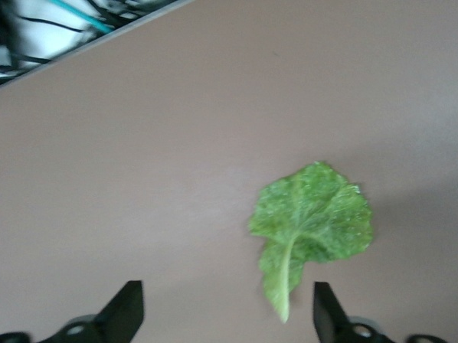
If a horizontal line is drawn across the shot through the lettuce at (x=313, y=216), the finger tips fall below it.
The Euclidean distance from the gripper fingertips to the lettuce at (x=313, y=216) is 181 millimeters.
